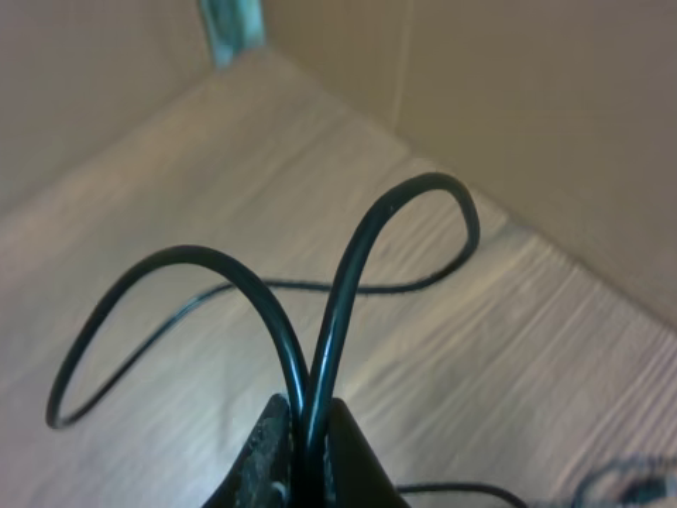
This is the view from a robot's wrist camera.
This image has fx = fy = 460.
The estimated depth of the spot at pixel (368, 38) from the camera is 43.8 centimeters.
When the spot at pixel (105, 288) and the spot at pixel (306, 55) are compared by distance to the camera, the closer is the spot at pixel (105, 288).
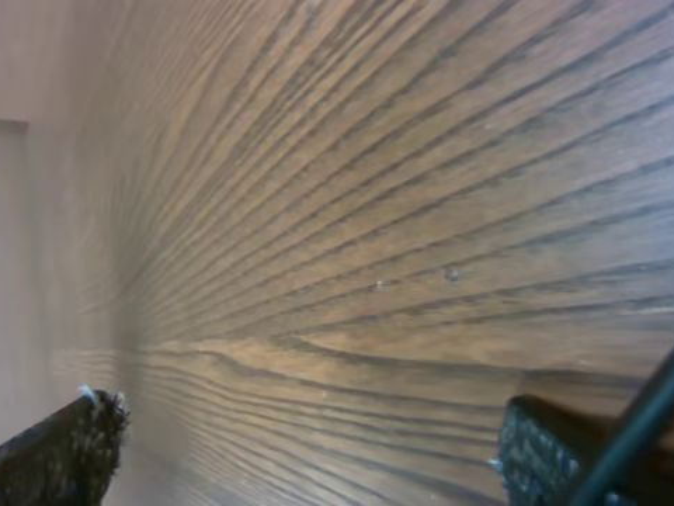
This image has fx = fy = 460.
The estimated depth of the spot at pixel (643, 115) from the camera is 7.6 centimeters.
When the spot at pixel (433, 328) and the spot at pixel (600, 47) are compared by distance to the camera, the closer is the spot at pixel (600, 47).
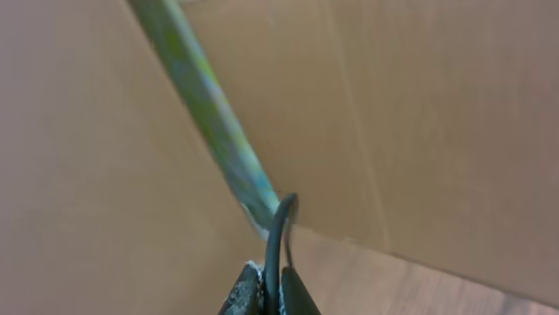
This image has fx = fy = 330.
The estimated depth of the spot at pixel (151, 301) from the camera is 45.4 centimeters.
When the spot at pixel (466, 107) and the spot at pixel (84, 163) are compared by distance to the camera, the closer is the spot at pixel (466, 107).
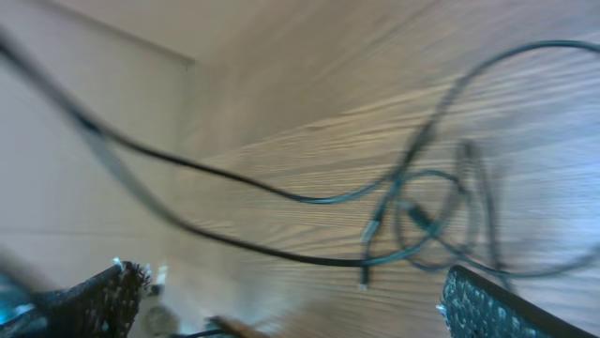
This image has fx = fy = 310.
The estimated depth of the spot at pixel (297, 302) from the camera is 45.0 centimeters.
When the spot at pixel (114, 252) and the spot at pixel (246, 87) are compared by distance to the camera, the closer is the spot at pixel (246, 87).
